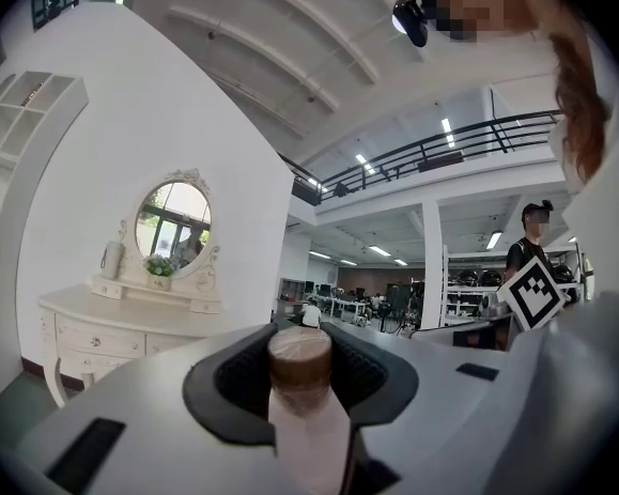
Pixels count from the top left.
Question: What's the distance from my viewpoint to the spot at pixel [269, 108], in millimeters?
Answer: 3887

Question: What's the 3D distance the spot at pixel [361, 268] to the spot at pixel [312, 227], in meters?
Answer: 3.024

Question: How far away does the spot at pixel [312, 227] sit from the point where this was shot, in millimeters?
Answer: 3813

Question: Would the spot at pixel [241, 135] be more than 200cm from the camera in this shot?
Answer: No.

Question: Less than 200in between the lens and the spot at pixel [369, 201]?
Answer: Yes.

